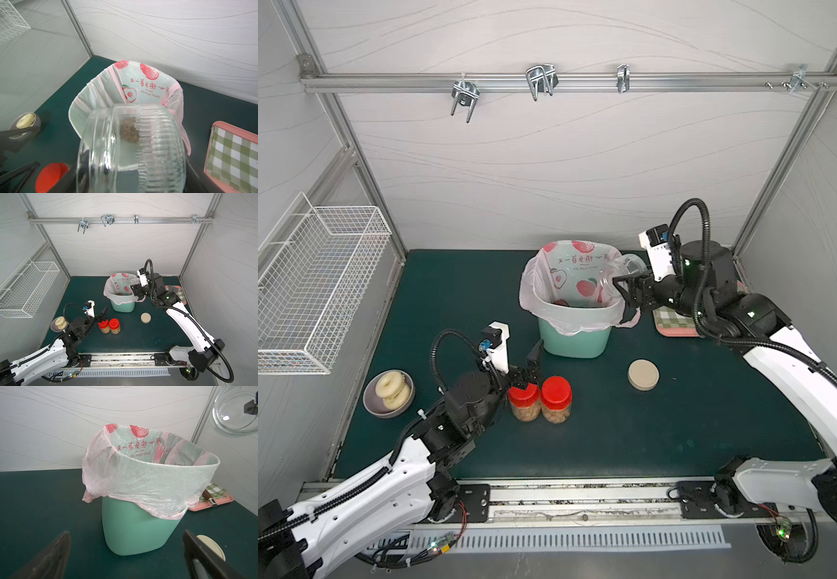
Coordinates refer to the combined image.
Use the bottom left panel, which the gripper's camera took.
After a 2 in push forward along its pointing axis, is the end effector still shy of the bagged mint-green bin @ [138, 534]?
Yes
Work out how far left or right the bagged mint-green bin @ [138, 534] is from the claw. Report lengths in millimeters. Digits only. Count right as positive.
26
